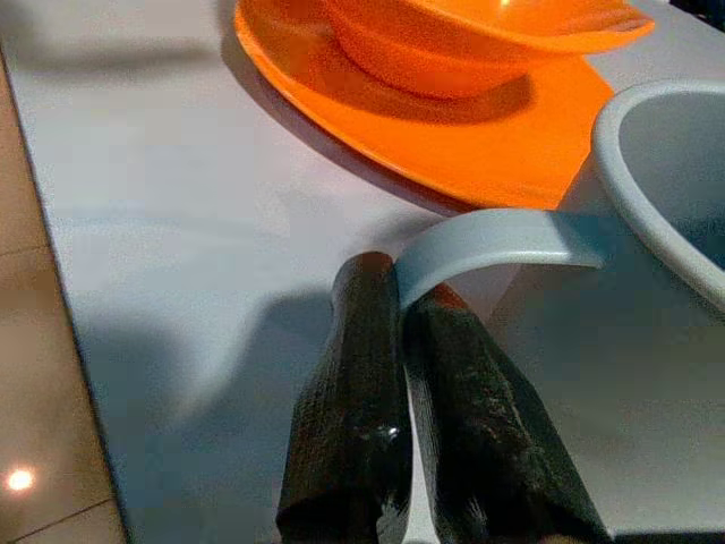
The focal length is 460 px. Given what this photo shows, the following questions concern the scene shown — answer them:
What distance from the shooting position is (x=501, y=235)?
0.084 metres

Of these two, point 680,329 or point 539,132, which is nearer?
point 680,329

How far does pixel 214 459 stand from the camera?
109mm

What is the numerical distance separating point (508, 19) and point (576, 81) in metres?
0.062

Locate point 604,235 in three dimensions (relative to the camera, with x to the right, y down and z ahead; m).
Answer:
(0.043, -0.006, 0.082)

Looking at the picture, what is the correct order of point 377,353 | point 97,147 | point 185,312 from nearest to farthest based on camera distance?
point 377,353 → point 185,312 → point 97,147

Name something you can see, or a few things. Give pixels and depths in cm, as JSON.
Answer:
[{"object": "orange plate", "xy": [453, 135], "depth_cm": 22.1}]

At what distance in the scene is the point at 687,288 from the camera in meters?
0.070

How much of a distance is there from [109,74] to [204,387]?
145 millimetres

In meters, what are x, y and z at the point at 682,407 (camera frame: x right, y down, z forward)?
(0.056, 0.025, 0.080)

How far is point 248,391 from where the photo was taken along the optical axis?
0.394 feet

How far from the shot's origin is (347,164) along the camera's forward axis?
0.190 m

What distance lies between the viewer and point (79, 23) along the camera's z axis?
8.06 inches

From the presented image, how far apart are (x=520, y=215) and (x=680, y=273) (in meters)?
0.028

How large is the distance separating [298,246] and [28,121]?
104mm

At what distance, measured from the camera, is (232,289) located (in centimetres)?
13.8

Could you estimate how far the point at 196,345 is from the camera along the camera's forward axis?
0.124 m

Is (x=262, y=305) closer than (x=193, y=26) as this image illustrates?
Yes
